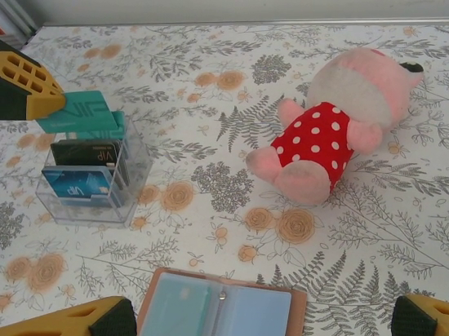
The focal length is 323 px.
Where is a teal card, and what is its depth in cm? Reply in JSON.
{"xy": [82, 110], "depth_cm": 35.4}
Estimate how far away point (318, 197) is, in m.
0.293
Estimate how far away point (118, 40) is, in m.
0.586
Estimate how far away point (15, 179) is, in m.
0.458
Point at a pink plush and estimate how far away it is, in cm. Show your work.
Location: (343, 122)
Opposite edges: (271, 183), (393, 59)
Size in the image = √((393 − 271)² + (183 − 59)²) = 174 px
Physical size ≈ 16.9 cm
Distance = focal length × physical size / size in the image = 323 × 16.9 / 174 = 31.4 cm
